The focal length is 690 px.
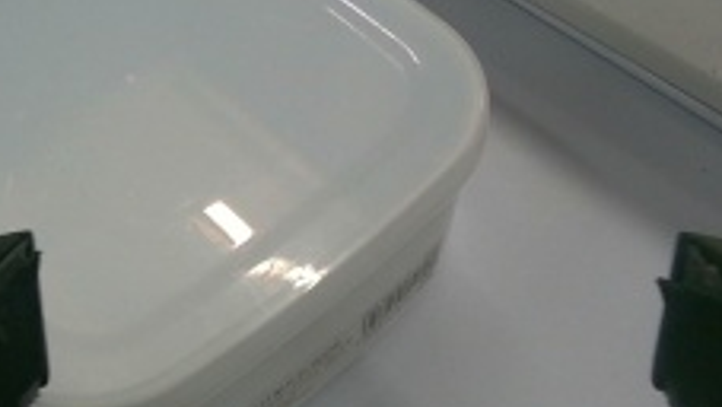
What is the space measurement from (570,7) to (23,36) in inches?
6.34

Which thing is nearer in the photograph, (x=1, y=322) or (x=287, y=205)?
(x=1, y=322)

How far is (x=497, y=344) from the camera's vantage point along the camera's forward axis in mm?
177

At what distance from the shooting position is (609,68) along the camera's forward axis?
22.6cm

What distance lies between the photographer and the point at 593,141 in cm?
21.1

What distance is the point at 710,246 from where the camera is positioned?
0.09 metres

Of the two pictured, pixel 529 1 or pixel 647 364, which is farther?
pixel 529 1

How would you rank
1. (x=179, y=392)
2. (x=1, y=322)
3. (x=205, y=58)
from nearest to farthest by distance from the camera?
(x=1, y=322) → (x=179, y=392) → (x=205, y=58)

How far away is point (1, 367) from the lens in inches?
2.91

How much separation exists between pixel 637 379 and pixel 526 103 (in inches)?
3.49

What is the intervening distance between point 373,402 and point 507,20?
0.14 m

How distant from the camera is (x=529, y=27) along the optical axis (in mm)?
237

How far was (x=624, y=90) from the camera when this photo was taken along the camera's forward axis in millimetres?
221

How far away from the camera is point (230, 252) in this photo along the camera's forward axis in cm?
11.6

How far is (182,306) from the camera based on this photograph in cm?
11.1

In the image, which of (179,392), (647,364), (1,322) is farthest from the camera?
(647,364)

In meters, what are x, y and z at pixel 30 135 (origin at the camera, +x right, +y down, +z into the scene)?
(-0.065, -0.014, 0.130)

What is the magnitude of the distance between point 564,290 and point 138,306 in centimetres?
11.6

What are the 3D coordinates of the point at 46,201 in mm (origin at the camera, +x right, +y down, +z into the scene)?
(-58, 0, 122)

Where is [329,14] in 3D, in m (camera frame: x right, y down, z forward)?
(-0.007, -0.039, 0.145)

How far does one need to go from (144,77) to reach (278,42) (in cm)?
2.8

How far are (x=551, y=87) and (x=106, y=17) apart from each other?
137 mm

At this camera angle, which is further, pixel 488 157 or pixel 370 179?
pixel 488 157
